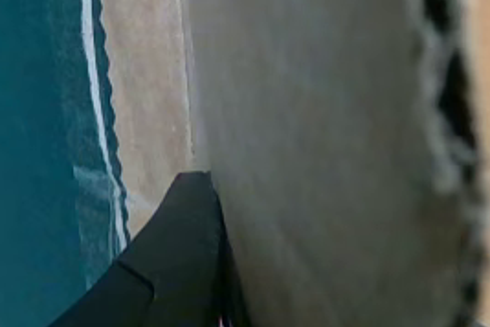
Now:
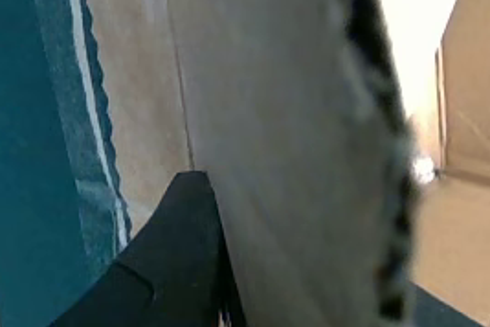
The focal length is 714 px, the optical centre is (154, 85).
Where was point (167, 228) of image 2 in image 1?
on the gripper
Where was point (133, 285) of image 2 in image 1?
on the gripper
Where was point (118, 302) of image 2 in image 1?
on the gripper
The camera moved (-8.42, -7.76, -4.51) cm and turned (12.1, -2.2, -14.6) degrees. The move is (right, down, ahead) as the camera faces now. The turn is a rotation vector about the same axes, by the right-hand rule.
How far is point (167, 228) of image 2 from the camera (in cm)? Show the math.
Same point in image 1: it moves with the camera, so can't triangulate
Depth by eye: about 8.1 cm
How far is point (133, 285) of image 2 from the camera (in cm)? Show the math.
Same point in image 1: it moves with the camera, so can't triangulate
Depth by eye: about 6.6 cm
